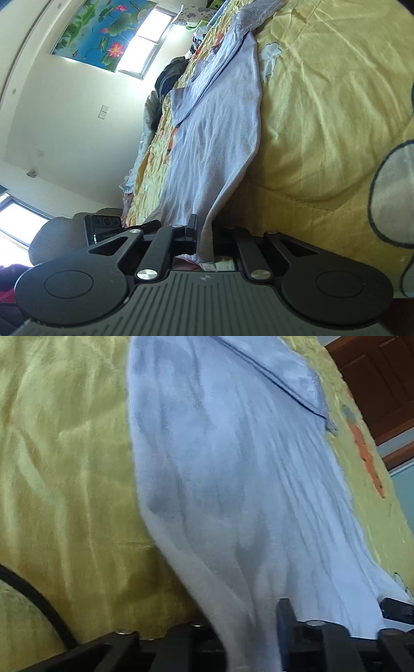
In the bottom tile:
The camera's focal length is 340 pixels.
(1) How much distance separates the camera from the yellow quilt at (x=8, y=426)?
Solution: Around 11.1 cm
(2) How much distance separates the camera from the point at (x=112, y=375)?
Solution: Around 16.6 cm
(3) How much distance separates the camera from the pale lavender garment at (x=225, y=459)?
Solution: Around 20.3 cm
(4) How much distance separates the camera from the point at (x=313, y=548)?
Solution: Around 24.0 cm
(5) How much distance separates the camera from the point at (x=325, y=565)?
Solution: Around 24.4 cm
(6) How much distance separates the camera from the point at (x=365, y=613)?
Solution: Around 24.8 cm
